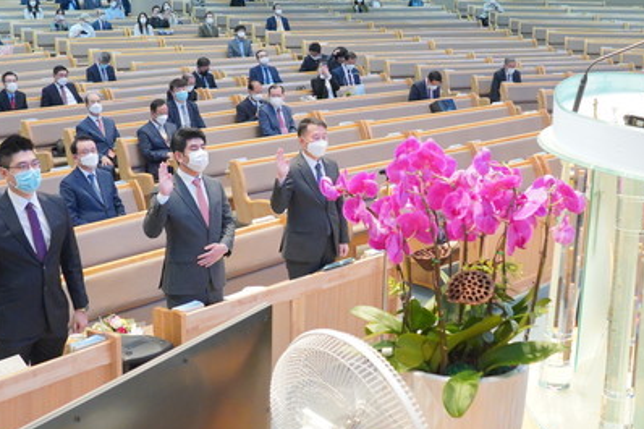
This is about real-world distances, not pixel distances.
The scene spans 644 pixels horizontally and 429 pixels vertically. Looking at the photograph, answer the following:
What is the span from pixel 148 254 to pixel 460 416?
3.24 metres

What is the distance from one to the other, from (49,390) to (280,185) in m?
2.40

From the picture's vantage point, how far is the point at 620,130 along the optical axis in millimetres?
3007

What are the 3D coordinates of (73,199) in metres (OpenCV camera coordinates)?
(-1.68, -0.10, 6.74)

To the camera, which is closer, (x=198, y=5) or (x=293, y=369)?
(x=293, y=369)

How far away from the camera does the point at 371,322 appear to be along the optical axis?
3.04 metres

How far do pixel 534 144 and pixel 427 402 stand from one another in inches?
286

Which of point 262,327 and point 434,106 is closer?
point 262,327

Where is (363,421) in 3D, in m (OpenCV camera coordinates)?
(0.07, 0.35, 1.68)

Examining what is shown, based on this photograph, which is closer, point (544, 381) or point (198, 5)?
point (544, 381)

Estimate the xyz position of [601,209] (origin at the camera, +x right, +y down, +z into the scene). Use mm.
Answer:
(924, -16, 3329)

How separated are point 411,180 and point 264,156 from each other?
21.4 ft

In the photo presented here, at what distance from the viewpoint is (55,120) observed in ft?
33.8

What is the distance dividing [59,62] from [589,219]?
12989 millimetres

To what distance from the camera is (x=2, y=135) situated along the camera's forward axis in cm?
1024

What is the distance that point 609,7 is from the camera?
28.2 m

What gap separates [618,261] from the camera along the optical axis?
3226 millimetres

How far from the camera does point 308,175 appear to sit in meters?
5.54

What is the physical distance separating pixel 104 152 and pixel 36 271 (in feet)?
14.7

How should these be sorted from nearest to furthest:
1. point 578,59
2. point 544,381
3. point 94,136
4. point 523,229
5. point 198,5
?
point 523,229 < point 544,381 < point 94,136 < point 578,59 < point 198,5

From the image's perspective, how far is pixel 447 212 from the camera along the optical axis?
110 inches

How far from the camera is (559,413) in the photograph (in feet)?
12.1

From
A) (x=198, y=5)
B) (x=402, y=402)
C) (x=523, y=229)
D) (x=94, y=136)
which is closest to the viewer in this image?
(x=402, y=402)
